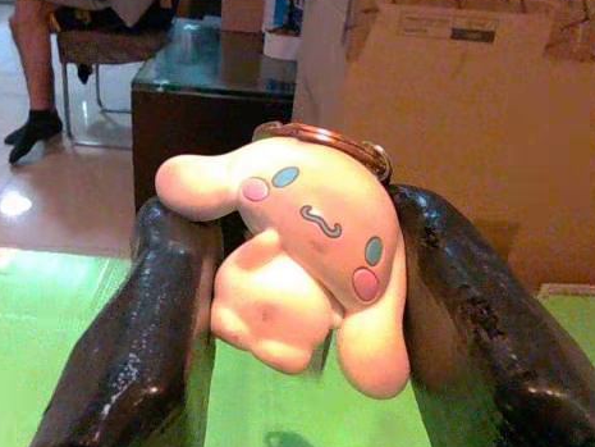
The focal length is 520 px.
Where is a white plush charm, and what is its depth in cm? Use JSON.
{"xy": [320, 265], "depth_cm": 7.8}
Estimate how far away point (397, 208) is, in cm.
8.8
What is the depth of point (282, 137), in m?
0.09
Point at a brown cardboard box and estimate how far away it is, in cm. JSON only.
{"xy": [513, 95], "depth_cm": 41.4}
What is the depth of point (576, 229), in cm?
47.5
